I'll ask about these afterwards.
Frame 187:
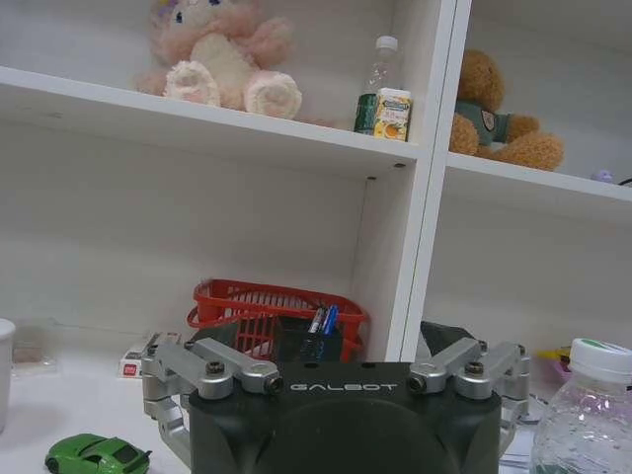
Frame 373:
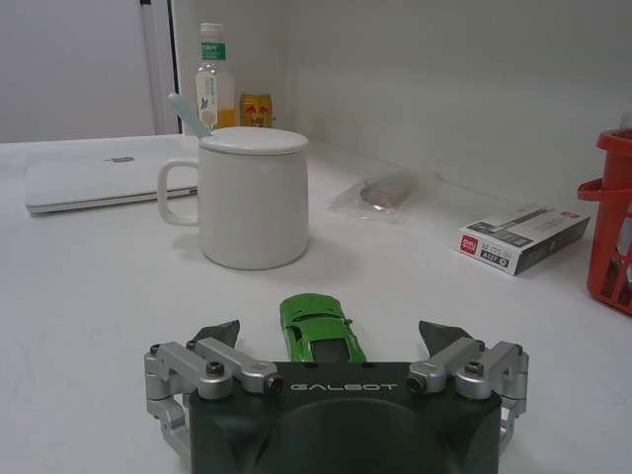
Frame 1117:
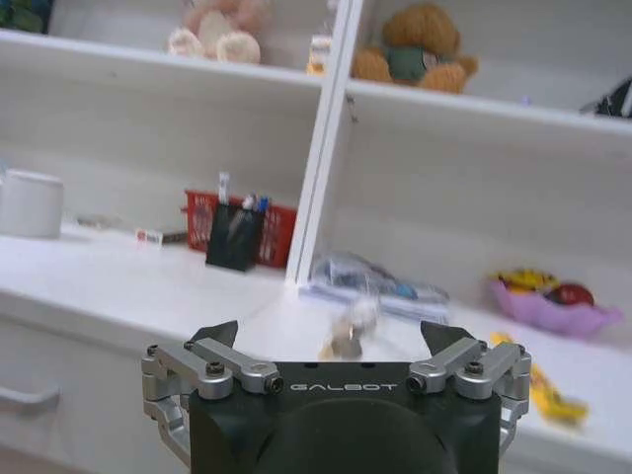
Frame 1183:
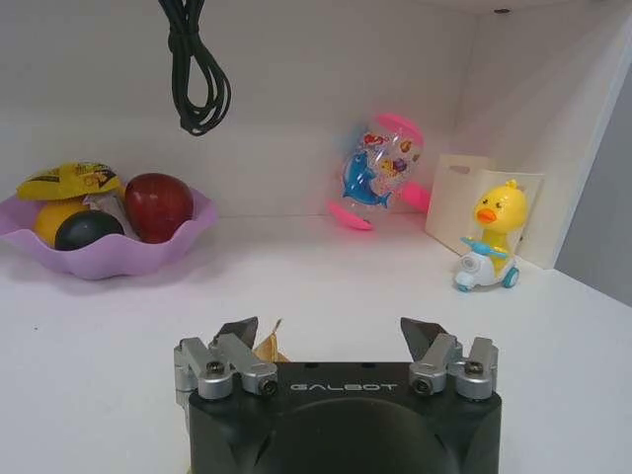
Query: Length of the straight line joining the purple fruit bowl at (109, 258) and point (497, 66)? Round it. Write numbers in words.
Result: fifty-eight centimetres
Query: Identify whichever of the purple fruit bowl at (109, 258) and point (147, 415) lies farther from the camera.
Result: the purple fruit bowl at (109, 258)
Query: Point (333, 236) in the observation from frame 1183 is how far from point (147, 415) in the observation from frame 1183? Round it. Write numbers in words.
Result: thirty-six centimetres
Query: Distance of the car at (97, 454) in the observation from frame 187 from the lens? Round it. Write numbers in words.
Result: thirty centimetres
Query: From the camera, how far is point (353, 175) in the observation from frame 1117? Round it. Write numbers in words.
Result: eighty-seven centimetres
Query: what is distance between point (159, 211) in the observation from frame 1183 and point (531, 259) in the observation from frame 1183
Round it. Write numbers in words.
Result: forty-eight centimetres
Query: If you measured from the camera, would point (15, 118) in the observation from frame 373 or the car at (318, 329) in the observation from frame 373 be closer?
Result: the car at (318, 329) in the observation from frame 373
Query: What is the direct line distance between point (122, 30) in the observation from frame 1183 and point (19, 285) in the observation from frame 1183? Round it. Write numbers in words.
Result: thirty-one centimetres
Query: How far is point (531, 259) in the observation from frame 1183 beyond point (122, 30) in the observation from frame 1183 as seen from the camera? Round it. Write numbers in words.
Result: eight centimetres
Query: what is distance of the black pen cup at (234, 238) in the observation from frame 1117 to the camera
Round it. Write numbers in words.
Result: sixty-six centimetres
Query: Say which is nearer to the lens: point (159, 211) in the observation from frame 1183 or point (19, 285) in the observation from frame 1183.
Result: point (19, 285) in the observation from frame 1183
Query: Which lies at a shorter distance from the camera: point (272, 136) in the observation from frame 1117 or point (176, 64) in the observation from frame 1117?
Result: point (176, 64) in the observation from frame 1117
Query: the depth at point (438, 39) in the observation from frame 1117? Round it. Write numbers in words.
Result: seventy-three centimetres
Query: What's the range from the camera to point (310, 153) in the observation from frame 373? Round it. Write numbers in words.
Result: seventy-one centimetres
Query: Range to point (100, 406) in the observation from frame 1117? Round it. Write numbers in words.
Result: thirty-six centimetres
